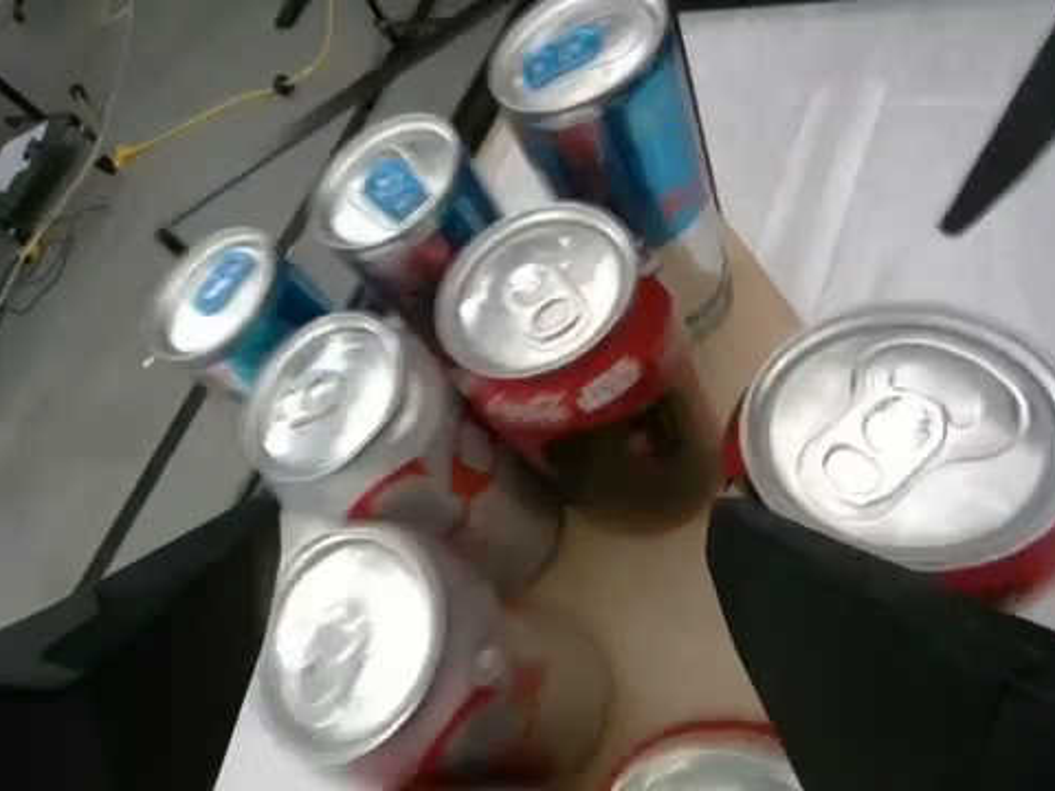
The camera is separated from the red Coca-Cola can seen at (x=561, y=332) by 0.172 m.
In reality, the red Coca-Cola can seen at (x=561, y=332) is 0.054 m wide.
